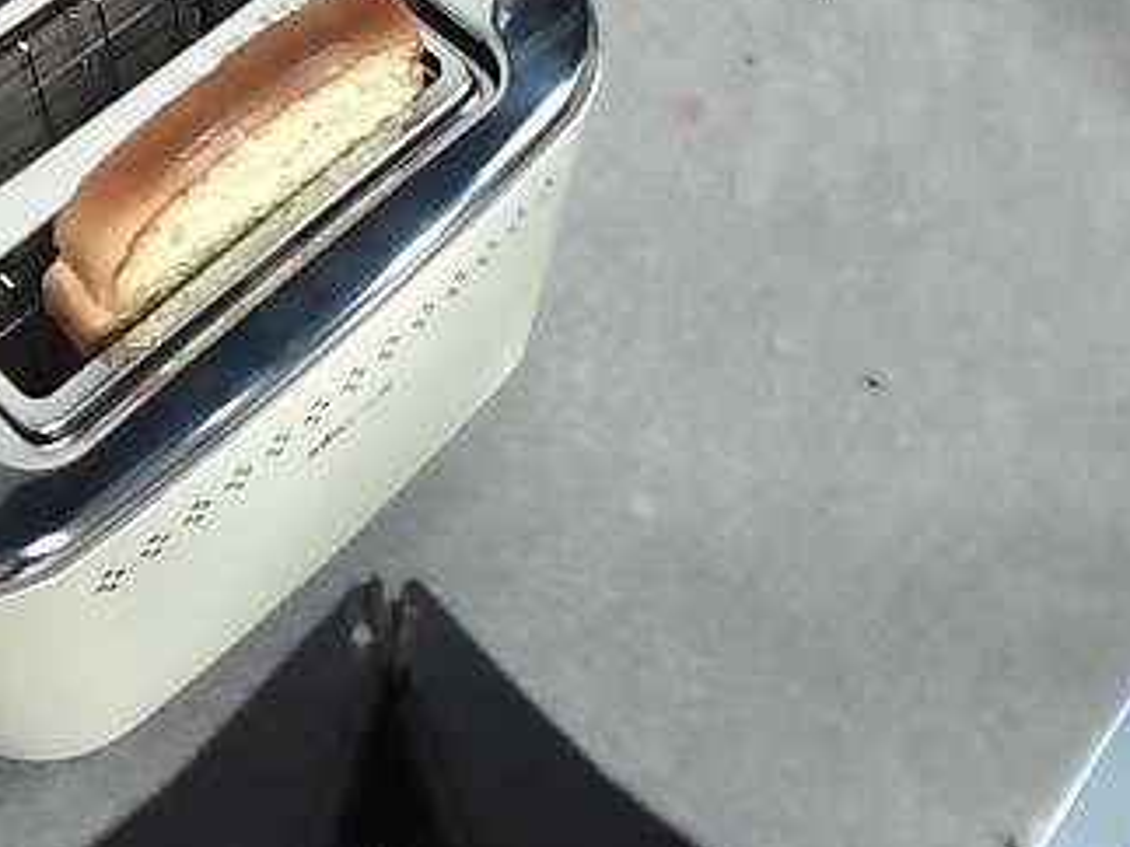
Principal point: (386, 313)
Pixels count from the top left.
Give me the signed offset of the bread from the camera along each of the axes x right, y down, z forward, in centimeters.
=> (-1.2, -5.7, 36.7)
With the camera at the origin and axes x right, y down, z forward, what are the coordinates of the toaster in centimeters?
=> (-7.4, 4.6, 34.7)
